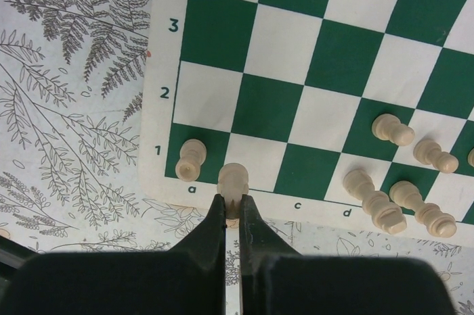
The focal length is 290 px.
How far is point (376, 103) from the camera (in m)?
0.179
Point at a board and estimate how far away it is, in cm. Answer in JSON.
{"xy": [277, 74], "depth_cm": 17.1}
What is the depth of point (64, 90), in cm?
17.1
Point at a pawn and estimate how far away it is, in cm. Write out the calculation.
Pixel: (391, 131)
Edges: (373, 122), (414, 136)
Size in pixels = sqrt((414 - 373)**2 + (136 - 122)**2) = 43 px
True size ~ 2.6 cm
Distance = focal length * true size / size in pixels = 290 * 2.6 / 43 = 17.5 cm
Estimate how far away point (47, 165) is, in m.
0.189
